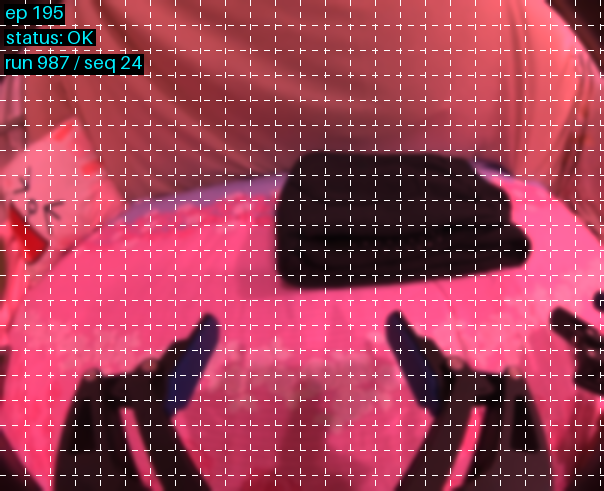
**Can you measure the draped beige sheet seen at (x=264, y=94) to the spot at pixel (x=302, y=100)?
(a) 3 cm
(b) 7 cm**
b

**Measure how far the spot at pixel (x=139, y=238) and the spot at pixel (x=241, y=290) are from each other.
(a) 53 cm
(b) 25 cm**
b

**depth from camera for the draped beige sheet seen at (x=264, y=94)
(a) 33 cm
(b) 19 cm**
a

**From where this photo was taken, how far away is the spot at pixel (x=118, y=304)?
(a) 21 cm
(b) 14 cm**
a

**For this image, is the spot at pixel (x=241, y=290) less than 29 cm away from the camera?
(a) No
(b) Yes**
b

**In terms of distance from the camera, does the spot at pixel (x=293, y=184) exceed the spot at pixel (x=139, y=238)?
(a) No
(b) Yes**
a

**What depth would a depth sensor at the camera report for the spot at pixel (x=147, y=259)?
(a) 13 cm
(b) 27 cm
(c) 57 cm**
b

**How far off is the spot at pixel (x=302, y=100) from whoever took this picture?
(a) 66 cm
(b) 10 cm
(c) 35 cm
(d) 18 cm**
c

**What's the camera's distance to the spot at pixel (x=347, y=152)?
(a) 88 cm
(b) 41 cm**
b

